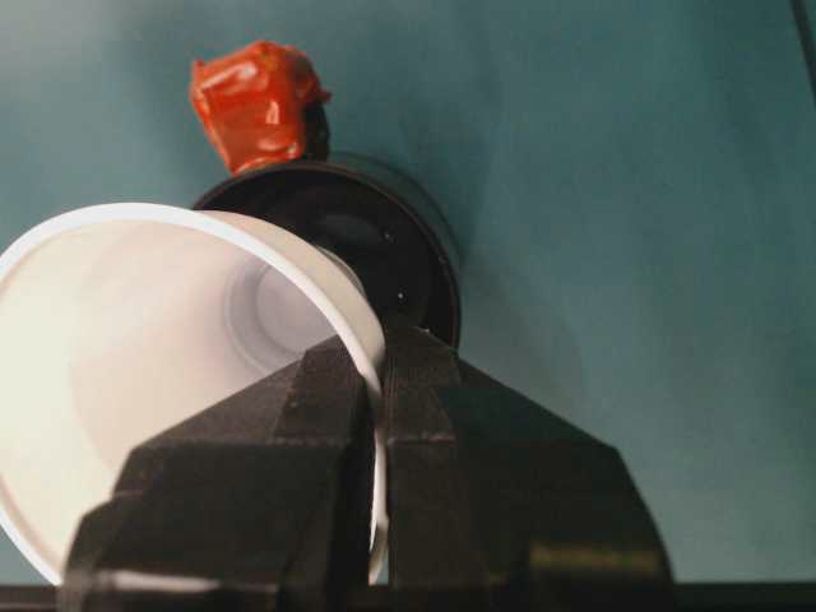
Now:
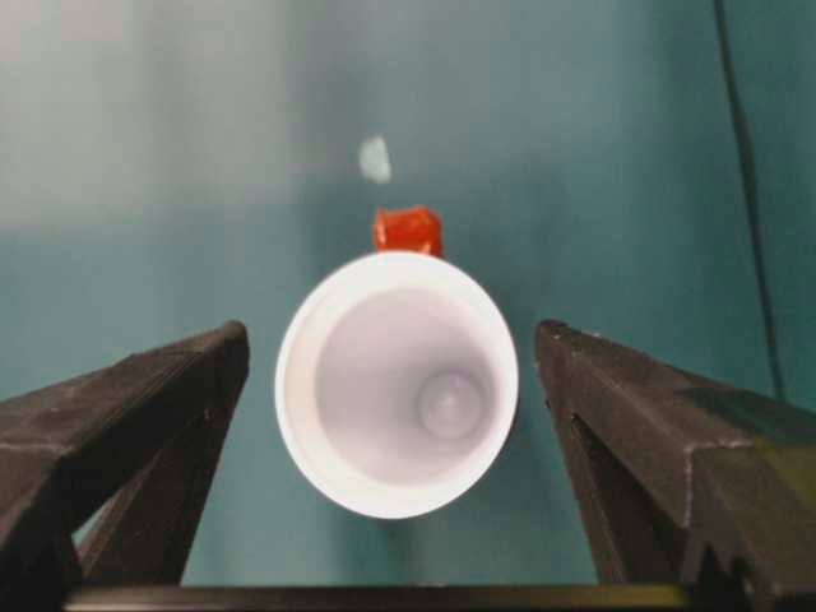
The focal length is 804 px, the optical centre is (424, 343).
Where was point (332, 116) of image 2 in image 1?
out of view
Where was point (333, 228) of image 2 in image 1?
[177, 74]
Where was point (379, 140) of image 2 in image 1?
out of view
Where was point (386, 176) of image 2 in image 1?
out of view
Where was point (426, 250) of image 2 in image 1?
[277, 115]
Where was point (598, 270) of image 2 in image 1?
[563, 52]
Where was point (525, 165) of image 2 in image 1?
out of view
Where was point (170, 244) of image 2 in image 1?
out of view
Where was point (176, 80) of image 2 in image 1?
out of view
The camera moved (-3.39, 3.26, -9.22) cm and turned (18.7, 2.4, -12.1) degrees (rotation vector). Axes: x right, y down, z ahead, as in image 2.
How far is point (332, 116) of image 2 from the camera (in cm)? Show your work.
Same point in image 1: out of view, so can't triangulate
Estimated depth ≈ 33.9 cm
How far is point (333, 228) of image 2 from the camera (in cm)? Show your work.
Same point in image 1: (177, 74)
Lens distortion: small
Corrected for the turn = (177, 74) rotated by (-18.7, -2.4, 12.1) degrees = (188, 296)
Disparity in x = 188 - 333 = -145 px
Pixels from centre = 188 - 424 = -236 px
Depth = (focal length · move right - pixels from centre · move ahead) / disparity = (804 · (-3.39) - (-236) · (-9.22)) / (-145) = (-2725.56 - 2175.92) / (-145) = -4901.48 / (-145) = 33.8 cm
